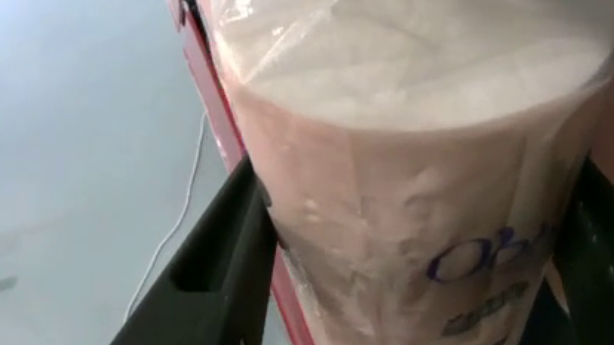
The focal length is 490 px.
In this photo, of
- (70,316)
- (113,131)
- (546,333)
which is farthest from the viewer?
(113,131)

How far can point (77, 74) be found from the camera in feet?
5.939

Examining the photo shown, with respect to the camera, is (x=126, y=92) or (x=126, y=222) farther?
(x=126, y=92)

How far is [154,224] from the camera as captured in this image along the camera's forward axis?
56.00 inches

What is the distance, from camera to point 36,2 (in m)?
2.087

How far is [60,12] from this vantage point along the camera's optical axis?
2021 millimetres

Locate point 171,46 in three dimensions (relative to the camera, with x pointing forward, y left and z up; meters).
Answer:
(1.800, 0.474, 0.451)

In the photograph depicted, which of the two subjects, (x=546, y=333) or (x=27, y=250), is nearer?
(x=546, y=333)

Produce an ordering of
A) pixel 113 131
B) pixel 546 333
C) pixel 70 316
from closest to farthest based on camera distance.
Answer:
pixel 546 333
pixel 70 316
pixel 113 131

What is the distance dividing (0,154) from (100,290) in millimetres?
657

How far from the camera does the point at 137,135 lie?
1.614 m

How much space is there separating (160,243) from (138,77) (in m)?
0.658

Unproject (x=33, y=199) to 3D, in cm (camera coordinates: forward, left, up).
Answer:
(155.4, 80.0, -7.8)

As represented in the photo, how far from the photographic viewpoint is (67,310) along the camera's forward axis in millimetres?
1335

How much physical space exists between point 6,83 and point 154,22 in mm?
550

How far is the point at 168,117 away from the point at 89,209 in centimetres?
36.3

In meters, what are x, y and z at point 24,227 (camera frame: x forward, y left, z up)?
(1.503, 0.797, -0.156)

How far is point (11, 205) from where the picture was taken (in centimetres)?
156.0

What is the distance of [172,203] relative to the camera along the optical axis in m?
1.452

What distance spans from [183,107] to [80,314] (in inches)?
26.81

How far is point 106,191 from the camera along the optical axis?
1.514 metres

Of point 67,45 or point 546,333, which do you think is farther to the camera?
point 67,45

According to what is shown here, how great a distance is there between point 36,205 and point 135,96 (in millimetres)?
445
